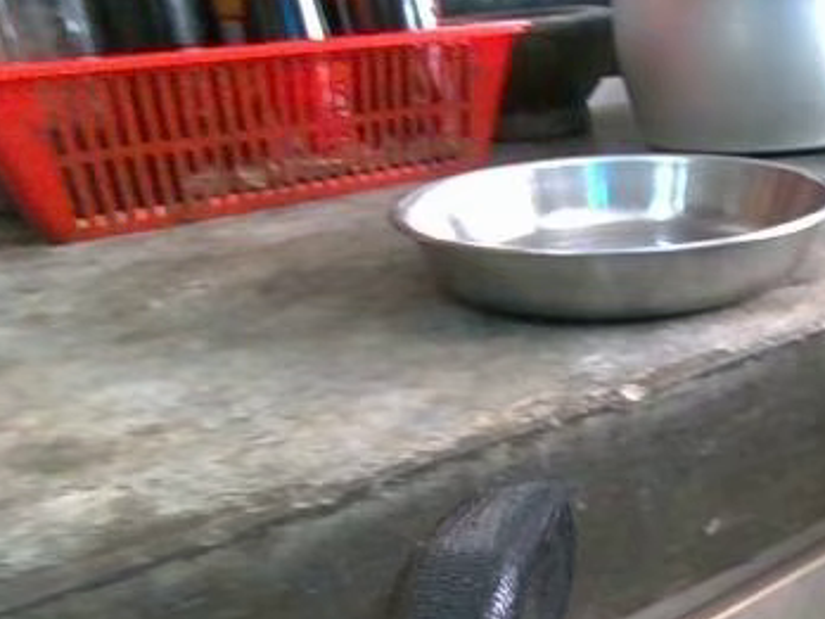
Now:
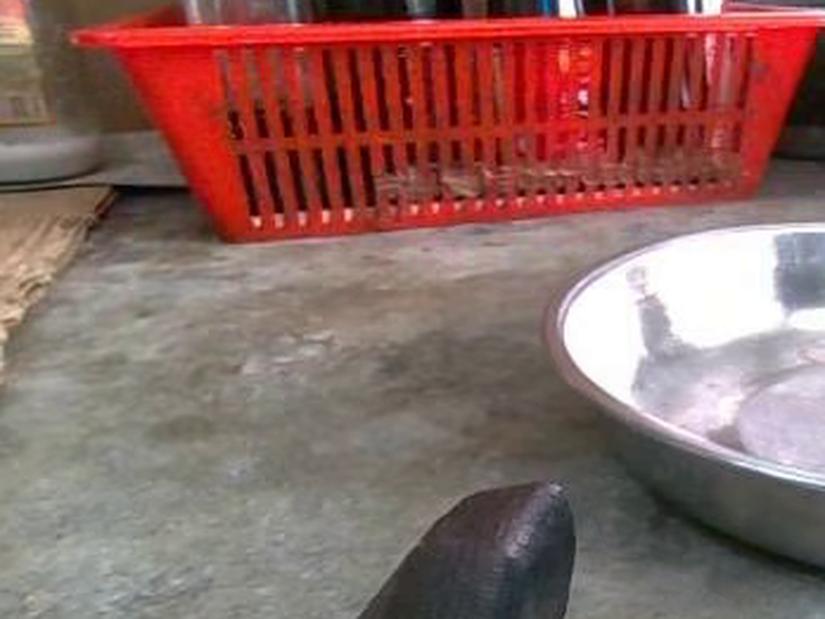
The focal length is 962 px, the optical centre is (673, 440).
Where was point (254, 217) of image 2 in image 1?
[80, 219]
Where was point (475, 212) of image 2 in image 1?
[266, 199]
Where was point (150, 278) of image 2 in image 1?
[11, 272]
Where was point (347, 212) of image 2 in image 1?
[159, 208]
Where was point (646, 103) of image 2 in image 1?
[391, 101]
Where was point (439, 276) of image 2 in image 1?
[263, 241]
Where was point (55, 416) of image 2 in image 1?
[26, 345]
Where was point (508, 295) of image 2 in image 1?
[325, 245]
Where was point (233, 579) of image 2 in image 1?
[239, 381]
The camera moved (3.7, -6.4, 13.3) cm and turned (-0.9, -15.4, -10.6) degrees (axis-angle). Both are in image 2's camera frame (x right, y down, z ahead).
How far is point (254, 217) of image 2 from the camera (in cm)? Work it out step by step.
Match in image 1: (80, 219)
Lens distortion: small
Without the rotation = (80, 219) rotated by (0.9, 15.4, 10.6) degrees = (434, 156)
Shift in x = 434 - 254 = 180 px
Pixels from centre = 434 - 673 = -239 px
Depth = (focal length * move right - pixels from centre * move ahead) / shift = (962 * 3.7 - (-239) * 13.3) / 180 = (3559.4 - (-3178.7)) / 180 = 6738.1 / 180 = 37.4 cm
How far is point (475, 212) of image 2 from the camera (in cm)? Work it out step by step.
Match in image 1: (266, 199)
Lens distortion: small
Without the rotation = (266, 199) rotated by (0.9, 15.4, 10.6) degrees = (591, 156)
Shift in x = 591 - 475 = 116 px
Pixels from centre = 591 - 673 = -82 px
Depth = (focal length * move right - pixels from centre * move ahead) / shift = (962 * 3.7 - (-82) * 13.3) / 116 = (3559.4 - (-1090.6)) / 116 = 4650 / 116 = 40.1 cm
